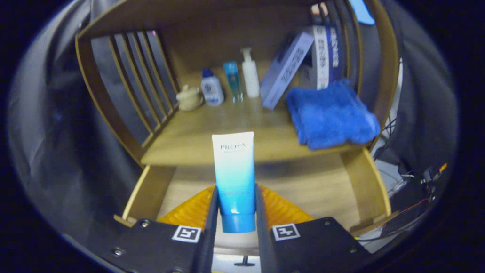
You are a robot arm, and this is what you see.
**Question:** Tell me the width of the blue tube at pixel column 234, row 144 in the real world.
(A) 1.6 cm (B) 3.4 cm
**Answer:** B

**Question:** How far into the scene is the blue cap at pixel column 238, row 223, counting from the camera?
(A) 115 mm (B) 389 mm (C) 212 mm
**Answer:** A

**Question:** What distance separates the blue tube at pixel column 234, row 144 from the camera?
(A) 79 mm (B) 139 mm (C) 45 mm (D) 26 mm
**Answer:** B

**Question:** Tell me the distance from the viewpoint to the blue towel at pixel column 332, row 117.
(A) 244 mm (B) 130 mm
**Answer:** A

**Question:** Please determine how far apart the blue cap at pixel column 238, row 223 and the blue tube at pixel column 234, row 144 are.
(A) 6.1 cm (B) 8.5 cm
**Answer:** B

